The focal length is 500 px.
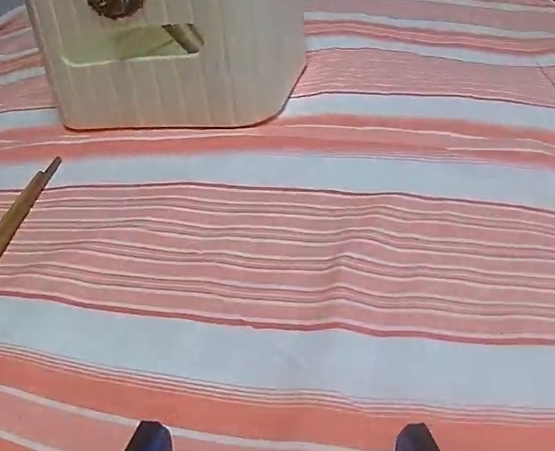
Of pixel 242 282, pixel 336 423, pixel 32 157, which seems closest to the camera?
pixel 336 423

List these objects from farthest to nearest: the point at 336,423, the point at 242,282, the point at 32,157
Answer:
the point at 32,157, the point at 242,282, the point at 336,423

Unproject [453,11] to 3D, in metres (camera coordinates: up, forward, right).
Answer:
(0.229, 0.467, 0.181)

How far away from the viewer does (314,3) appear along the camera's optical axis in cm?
49.1

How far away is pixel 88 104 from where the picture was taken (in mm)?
301

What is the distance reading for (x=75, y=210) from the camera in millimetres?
242

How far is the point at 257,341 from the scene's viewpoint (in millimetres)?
169

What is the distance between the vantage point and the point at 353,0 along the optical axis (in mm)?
503

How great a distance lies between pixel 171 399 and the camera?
6.01 inches

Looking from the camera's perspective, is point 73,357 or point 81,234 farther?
point 81,234

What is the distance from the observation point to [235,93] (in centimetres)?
27.7

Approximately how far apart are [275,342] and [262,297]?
2.2 centimetres

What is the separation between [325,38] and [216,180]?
211 millimetres

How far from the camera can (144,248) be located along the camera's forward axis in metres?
0.21

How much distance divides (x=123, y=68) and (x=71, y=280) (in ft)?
0.46

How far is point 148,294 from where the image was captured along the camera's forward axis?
191mm

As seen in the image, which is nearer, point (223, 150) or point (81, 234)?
point (81, 234)

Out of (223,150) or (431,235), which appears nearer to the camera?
(431,235)

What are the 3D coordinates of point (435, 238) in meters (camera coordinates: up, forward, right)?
(-0.004, 0.202, 0.066)

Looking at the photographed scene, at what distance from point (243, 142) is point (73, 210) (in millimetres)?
98

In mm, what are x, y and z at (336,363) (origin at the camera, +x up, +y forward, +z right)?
(-45, 159, 20)

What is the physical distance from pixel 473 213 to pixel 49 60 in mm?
264

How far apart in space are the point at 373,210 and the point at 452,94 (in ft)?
0.45
